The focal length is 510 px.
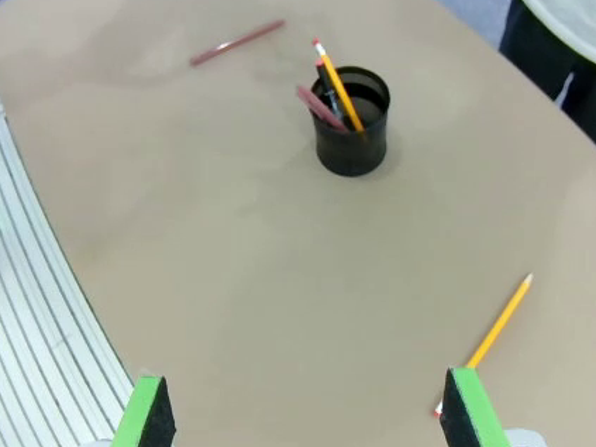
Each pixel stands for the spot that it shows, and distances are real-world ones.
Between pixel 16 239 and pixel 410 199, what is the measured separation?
62.7cm

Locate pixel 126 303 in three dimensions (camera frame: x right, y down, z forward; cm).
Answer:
(-19.6, 9.1, 55.9)

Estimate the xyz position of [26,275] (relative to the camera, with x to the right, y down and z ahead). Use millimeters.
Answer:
(-434, 80, 738)

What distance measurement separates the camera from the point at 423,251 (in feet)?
1.775

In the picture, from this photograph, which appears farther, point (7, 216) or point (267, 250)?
point (7, 216)

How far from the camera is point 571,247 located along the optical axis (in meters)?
0.521

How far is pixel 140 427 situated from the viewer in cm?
12.2

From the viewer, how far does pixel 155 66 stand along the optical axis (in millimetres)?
677

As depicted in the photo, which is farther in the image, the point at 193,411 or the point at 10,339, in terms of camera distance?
the point at 10,339

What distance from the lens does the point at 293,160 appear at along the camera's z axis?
23.58 inches

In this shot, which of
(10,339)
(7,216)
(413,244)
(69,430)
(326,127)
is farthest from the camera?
(7,216)

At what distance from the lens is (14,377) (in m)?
0.679

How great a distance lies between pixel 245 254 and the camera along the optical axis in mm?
564

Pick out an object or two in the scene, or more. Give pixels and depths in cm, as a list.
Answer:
- reddish pen (320, 106): 50.9 cm

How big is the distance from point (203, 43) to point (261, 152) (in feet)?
0.674

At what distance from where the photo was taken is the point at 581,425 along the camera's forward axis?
452 millimetres

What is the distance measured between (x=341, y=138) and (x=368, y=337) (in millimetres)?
204

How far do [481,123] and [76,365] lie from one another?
63.9 centimetres
